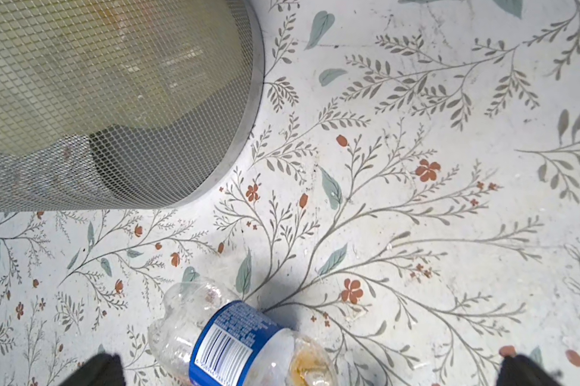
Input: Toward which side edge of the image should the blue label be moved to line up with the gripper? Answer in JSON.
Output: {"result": "right"}
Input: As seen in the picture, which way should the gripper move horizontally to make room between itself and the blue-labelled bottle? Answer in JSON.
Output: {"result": "right"}
